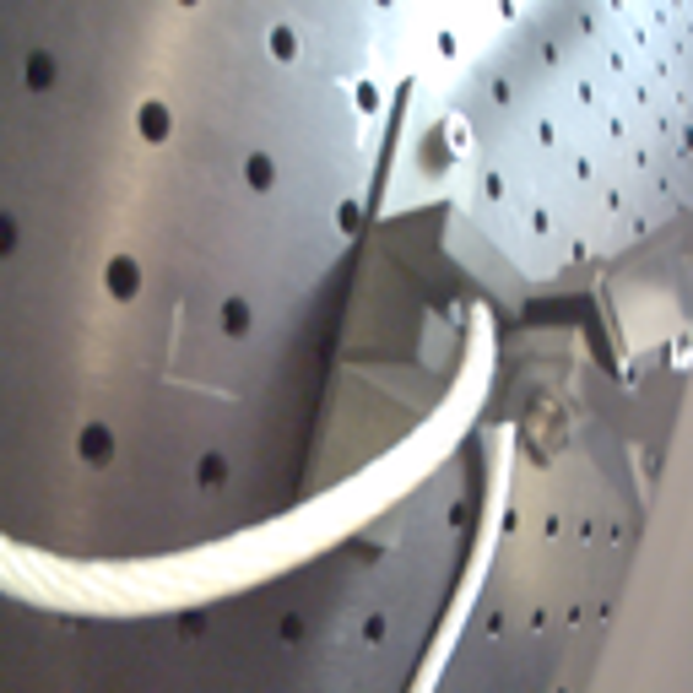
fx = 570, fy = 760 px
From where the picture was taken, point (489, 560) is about 6.1 inches away.
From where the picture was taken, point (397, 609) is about 5.6 inches away.
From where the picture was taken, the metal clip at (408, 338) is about 4.4 inches away.
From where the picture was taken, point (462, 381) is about 4.0 inches away.
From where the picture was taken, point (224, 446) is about 4.5 inches away.
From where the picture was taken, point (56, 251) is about 3.7 inches away.
